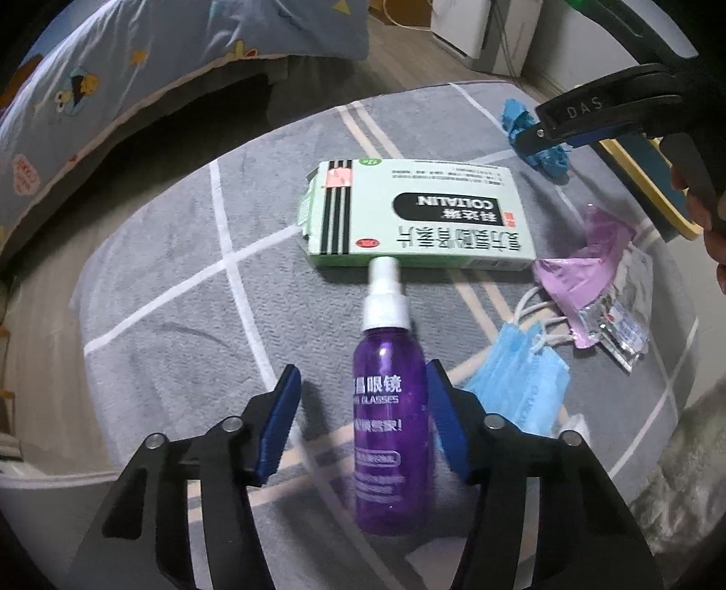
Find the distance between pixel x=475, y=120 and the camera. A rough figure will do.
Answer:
About 20 cm
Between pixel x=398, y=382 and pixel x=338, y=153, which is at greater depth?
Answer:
Pixel x=338, y=153
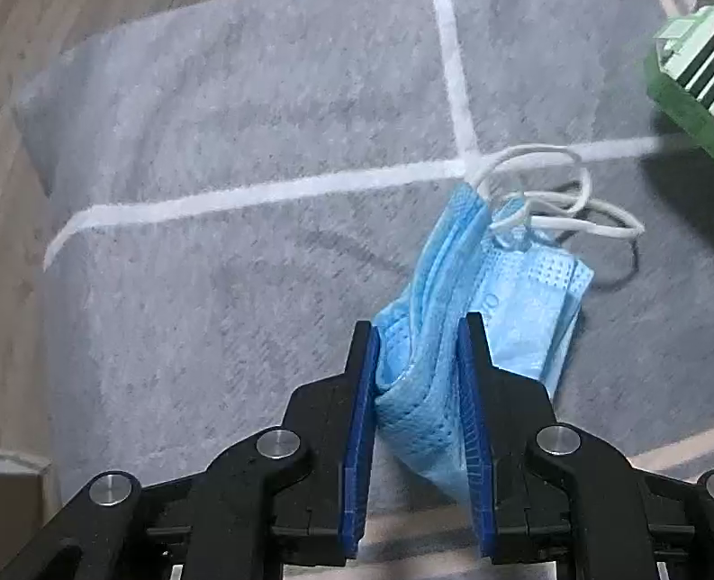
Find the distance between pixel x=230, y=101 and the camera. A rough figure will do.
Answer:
About 20 cm
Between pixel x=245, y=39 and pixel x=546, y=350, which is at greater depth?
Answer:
Pixel x=245, y=39
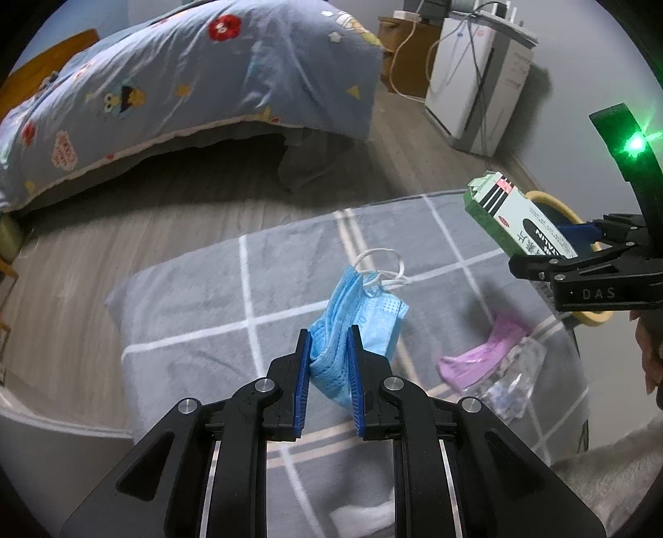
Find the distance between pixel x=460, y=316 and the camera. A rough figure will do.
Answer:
About 25 cm
